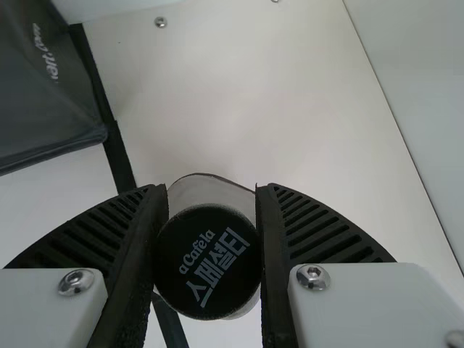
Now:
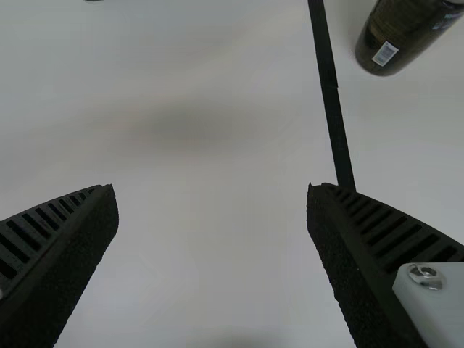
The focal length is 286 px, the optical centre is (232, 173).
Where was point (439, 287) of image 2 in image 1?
on the gripper
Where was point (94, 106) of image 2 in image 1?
out of view
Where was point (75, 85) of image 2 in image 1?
out of view
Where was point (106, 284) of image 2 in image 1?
out of view
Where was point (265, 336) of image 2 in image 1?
out of view
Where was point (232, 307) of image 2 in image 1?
out of view
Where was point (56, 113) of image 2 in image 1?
out of view
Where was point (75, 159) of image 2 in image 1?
out of view
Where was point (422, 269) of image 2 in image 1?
on the gripper
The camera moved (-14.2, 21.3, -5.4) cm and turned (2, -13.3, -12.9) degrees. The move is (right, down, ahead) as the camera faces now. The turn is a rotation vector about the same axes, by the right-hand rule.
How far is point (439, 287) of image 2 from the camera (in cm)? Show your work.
In image 1: it moves with the camera, so can't triangulate
Depth by eye: about 5.9 cm
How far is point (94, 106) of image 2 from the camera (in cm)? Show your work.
In image 1: out of view, so can't triangulate
Depth by eye: about 33.4 cm
